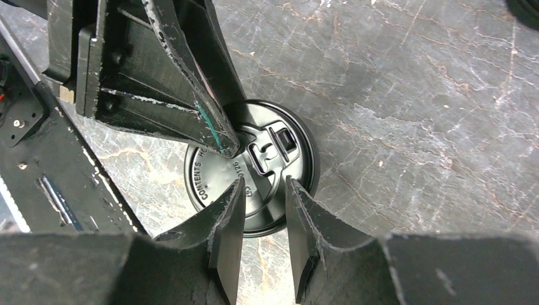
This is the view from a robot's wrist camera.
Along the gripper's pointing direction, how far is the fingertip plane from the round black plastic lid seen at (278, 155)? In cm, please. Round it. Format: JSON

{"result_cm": 2}

